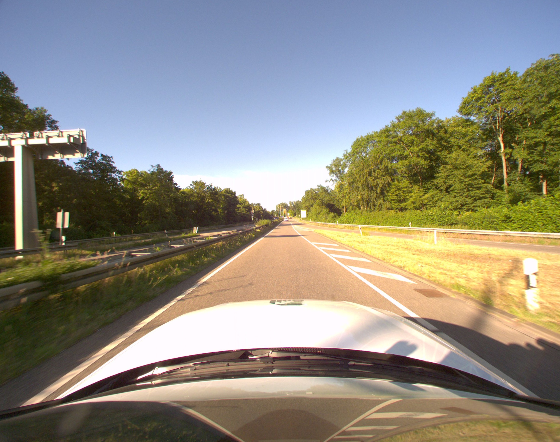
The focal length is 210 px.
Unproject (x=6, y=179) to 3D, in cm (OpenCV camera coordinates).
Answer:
(-3234, -461, 2444)

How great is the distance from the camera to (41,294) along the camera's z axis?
3247 mm

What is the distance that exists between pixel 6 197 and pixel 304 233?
34.3 m

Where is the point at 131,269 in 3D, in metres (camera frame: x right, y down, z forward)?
(-3.71, 1.18, 5.08)

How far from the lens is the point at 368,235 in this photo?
19.3 meters

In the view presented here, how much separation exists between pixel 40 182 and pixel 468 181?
55.4 m

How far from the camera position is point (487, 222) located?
18.2 m

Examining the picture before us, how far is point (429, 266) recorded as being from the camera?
261 inches

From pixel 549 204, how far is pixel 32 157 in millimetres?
33503

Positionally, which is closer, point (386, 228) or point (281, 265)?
point (281, 265)

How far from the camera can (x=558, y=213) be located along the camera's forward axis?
1481 centimetres

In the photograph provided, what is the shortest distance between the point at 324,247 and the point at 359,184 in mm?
31893

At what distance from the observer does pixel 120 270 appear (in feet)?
14.9

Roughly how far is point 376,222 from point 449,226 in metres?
10.4

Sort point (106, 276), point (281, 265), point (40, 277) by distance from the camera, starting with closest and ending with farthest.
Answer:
point (40, 277), point (106, 276), point (281, 265)

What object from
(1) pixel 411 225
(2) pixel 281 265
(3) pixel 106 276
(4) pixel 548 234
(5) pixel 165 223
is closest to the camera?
(3) pixel 106 276

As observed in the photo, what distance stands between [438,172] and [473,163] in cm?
768

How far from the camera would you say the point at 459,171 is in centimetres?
3188

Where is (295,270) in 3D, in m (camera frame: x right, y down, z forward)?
(0.36, 1.54, 6.43)

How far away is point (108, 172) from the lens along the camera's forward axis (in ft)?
141

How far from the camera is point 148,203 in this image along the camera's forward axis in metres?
44.2

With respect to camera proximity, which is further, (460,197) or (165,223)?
(165,223)

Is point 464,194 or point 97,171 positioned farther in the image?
point 97,171
